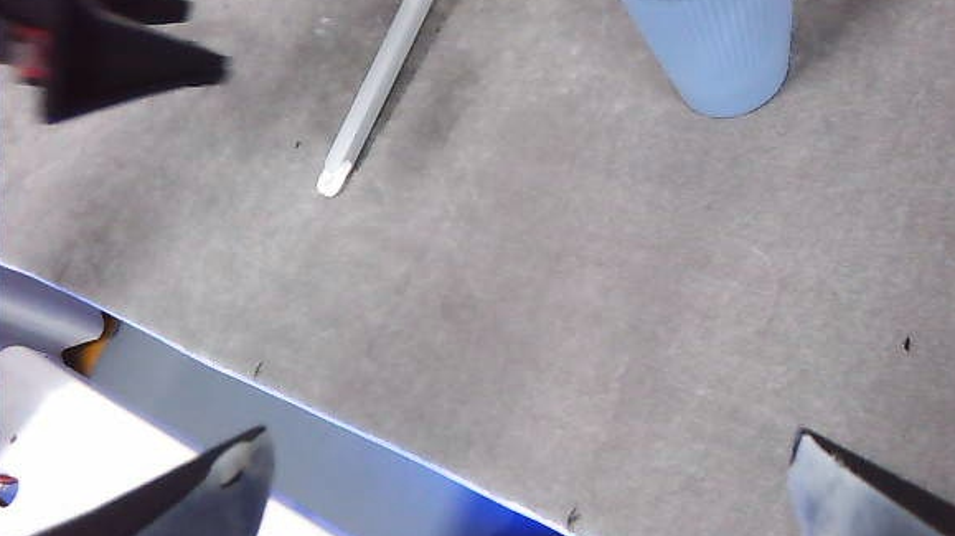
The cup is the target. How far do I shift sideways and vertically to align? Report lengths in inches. right: 3.0 in and up: 2.6 in
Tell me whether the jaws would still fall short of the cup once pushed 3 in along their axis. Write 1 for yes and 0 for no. 1
